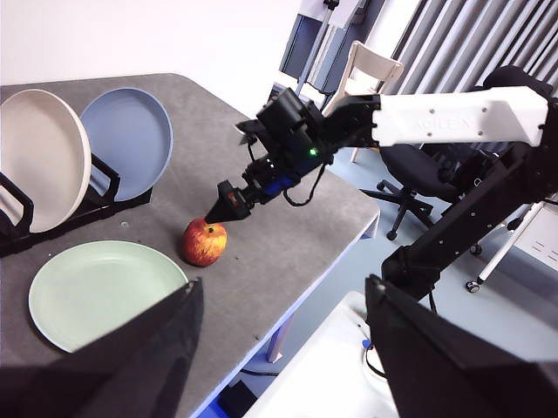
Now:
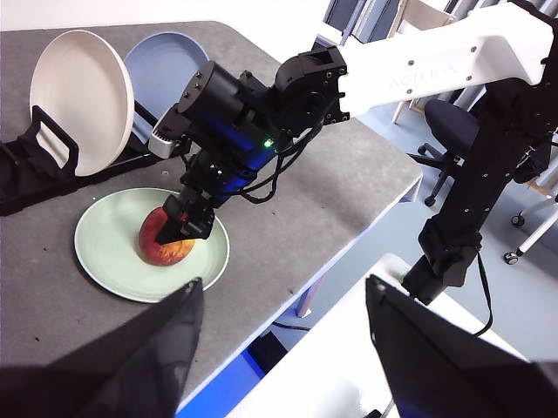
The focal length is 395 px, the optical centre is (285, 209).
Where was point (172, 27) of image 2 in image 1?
[130, 80]
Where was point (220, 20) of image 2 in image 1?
[177, 72]
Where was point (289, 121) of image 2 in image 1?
moved
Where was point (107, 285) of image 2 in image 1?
[65, 346]
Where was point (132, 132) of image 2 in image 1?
[90, 185]
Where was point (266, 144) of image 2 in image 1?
moved
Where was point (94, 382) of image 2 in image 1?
on the gripper
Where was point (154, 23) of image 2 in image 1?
[112, 77]
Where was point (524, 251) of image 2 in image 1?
[484, 279]
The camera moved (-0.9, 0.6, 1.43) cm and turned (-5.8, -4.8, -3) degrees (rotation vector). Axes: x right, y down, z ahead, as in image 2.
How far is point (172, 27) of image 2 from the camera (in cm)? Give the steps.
In image 1: (130, 80)
Lens distortion: small
Corrected for the turn = (130, 80) rotated by (5.8, 4.8, 3) degrees = (170, 31)
Shift in y = 31 − 27 = 4 px, too small to triangulate
Depth ≈ 111.1 cm
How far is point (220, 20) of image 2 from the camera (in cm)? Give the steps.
In image 1: (177, 72)
Lens distortion: small
Corrected for the turn = (177, 72) rotated by (5.8, 4.8, 3) degrees = (217, 24)
Shift in y = 24 − 20 = 4 px, too small to triangulate
Depth ≈ 127.2 cm
